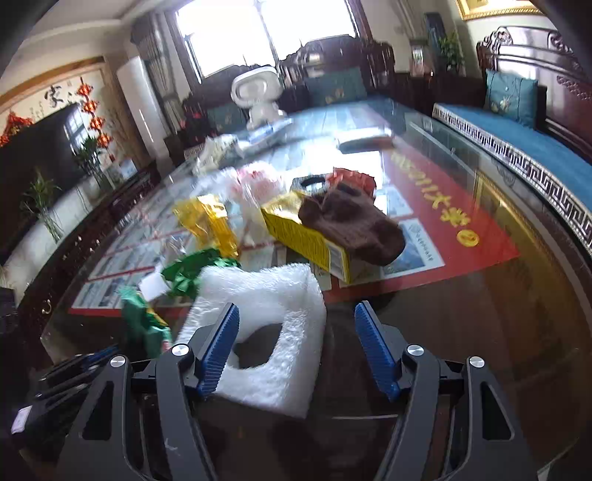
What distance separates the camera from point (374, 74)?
1486 mm

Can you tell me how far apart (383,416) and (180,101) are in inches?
113.83

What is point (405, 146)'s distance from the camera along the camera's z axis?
1.246 ft

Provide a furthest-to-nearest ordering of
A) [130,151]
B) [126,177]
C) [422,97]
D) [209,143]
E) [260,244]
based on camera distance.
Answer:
[130,151] > [126,177] > [422,97] > [209,143] > [260,244]

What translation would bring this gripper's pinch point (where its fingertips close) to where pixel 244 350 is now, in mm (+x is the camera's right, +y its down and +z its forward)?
(-40, 41, 31)

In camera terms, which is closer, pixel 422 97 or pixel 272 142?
pixel 272 142

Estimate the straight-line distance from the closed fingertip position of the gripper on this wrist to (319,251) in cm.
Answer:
7.3

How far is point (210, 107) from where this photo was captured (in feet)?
6.258

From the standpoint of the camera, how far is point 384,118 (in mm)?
592

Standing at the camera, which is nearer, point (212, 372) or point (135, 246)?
point (212, 372)

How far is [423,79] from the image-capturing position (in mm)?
1033

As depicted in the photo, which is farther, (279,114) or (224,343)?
(279,114)

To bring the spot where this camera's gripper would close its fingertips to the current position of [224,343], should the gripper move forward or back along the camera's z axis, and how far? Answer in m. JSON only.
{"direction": "back", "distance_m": 0.038}

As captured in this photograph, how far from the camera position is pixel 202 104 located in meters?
1.887

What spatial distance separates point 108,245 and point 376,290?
625mm

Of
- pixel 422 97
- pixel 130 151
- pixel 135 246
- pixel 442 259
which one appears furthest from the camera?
pixel 130 151

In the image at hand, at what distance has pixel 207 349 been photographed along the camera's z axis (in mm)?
77

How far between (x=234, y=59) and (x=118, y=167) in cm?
160.0

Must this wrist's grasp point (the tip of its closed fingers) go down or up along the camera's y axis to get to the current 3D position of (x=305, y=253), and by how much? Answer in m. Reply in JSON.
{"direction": "up", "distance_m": 0.033}

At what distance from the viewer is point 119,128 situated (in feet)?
5.604

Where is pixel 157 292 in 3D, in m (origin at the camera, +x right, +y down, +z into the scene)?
(-0.151, 0.048, 0.215)

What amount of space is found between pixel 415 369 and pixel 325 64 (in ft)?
7.477

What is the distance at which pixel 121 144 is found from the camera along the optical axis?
1.773m

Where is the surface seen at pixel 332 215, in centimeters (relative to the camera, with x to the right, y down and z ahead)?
(3.0, -2.7, 17.8)

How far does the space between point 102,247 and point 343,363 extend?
0.648 metres

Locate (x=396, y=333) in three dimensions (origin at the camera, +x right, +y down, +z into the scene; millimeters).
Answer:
(42, 35, 83)
